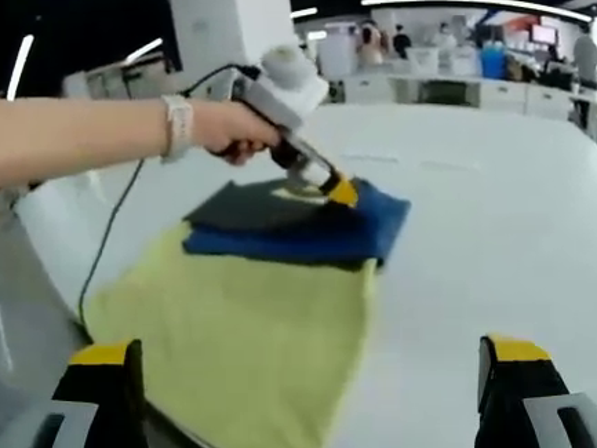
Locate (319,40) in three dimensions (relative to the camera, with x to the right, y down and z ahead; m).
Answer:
(0.175, -1.673, 2.290)

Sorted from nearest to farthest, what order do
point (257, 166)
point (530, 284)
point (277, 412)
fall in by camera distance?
1. point (277, 412)
2. point (530, 284)
3. point (257, 166)

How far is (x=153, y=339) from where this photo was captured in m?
0.27

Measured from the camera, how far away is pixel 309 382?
0.700 ft

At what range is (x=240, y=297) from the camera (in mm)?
315

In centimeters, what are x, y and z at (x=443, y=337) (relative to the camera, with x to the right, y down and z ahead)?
(12.7, 10.2, 22.3)

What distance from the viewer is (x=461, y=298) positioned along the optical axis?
0.831ft

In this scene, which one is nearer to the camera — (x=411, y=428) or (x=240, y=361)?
(x=411, y=428)

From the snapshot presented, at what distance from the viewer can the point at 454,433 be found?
5.80 inches

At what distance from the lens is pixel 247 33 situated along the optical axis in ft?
8.37

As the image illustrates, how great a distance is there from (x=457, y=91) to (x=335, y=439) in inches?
143.26

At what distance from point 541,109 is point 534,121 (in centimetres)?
146.8

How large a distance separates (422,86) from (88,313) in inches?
145.46

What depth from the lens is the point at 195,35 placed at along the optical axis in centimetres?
270.1

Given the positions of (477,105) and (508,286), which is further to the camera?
(477,105)

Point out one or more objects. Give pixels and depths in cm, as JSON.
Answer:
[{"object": "white table", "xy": [535, 241], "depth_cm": 28.7}, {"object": "yellow-green cloth", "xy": [239, 345], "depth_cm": 25.8}]

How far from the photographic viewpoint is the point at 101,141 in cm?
19.3

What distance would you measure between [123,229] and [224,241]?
264 millimetres
